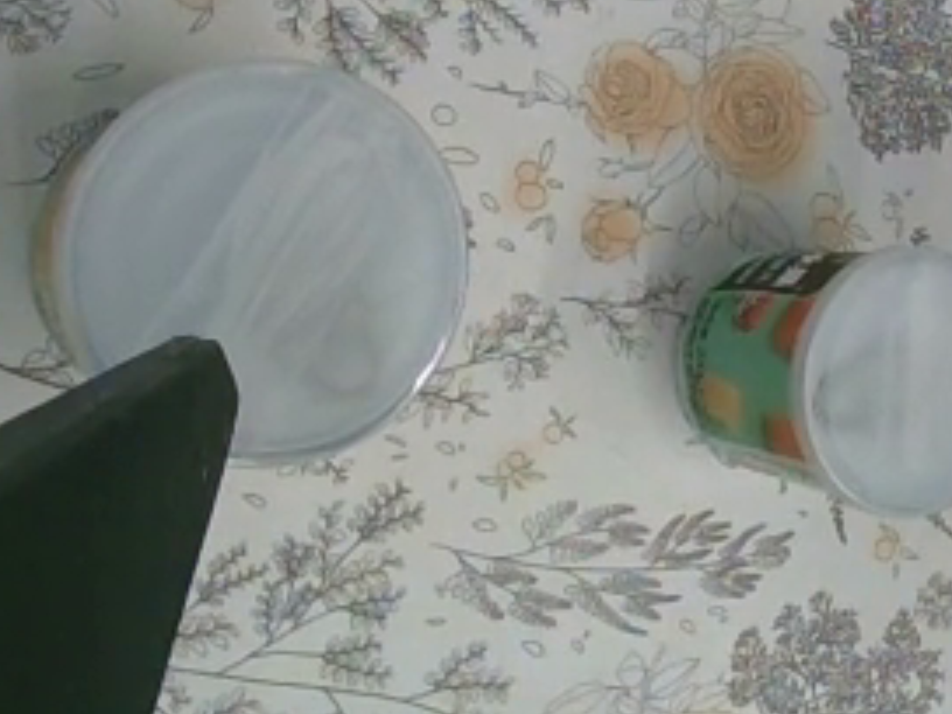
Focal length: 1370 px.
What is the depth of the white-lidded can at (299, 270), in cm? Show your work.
Actual size ≈ 7.5 cm
Endpoints: (92, 150), (443, 354)
Size in the image = sqrt((443 - 92)^2 + (354 - 150)^2) = 406 px
Distance = focal length * actual size / size in the image = 1370 * 7.5 / 406 = 25.3 cm
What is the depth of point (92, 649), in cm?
11.7
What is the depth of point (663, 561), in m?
0.383
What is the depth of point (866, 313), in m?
0.334
